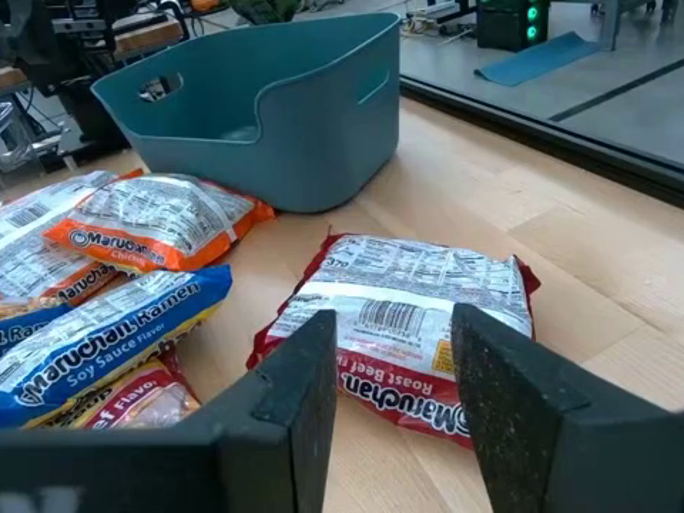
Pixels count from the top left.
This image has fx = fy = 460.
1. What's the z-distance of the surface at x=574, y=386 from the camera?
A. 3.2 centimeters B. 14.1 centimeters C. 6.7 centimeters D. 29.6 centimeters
C. 6.7 centimeters
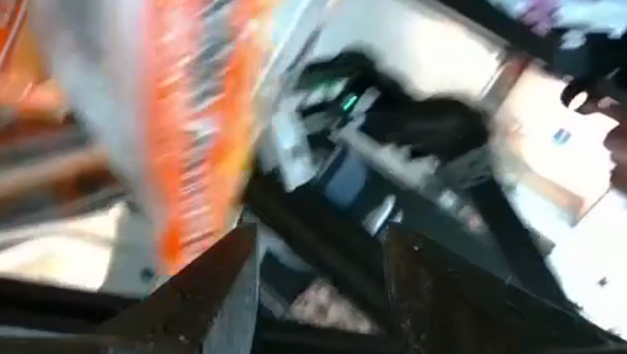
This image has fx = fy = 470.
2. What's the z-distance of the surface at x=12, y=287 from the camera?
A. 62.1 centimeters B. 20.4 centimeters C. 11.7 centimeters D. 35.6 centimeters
B. 20.4 centimeters
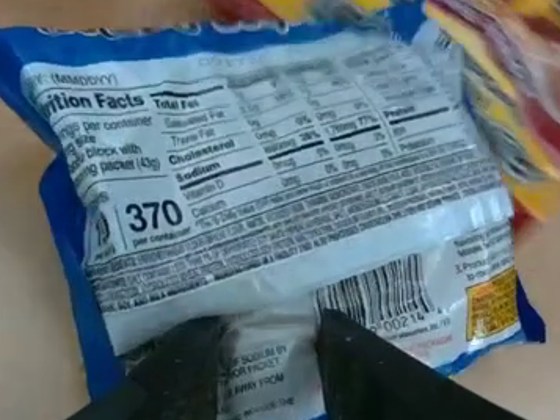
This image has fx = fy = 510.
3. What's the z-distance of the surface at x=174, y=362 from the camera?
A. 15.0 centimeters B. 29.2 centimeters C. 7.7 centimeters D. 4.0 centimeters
C. 7.7 centimeters
